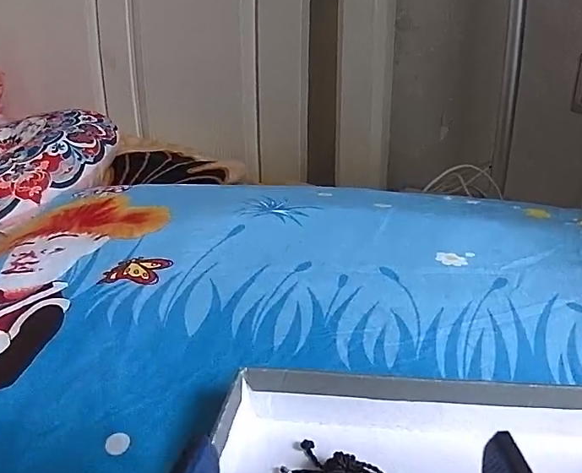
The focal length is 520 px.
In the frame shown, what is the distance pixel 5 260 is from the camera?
357mm

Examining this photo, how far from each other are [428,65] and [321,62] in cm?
15.5

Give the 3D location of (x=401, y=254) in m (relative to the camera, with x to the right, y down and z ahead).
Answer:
(0.075, 0.012, 0.348)

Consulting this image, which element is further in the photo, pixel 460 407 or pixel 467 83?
pixel 467 83

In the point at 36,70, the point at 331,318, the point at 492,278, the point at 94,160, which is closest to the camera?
the point at 331,318

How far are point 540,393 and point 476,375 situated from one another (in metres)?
0.053

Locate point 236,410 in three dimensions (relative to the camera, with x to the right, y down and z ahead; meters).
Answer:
(-0.024, 0.071, 0.206)

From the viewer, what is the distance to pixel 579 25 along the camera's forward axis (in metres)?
0.596

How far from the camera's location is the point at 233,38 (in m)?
0.766

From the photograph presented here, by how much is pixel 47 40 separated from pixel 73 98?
138 mm

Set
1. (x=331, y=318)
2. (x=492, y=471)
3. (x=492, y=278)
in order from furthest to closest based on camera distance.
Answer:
(x=492, y=278) → (x=331, y=318) → (x=492, y=471)

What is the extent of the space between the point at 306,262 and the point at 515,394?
17.4 cm

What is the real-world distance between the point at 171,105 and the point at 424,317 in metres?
0.696

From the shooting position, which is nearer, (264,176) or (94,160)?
(94,160)

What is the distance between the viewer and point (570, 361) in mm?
252

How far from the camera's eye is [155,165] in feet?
2.496

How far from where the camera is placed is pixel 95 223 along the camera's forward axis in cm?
39.7

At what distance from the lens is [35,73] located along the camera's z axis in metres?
0.953

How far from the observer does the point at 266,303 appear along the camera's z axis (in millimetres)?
309

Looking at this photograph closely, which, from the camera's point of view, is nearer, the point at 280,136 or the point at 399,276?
the point at 399,276

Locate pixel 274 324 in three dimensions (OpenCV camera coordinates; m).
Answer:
(-0.009, 0.049, 0.292)

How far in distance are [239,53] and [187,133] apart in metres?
0.176

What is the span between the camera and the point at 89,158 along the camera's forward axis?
63.6 cm
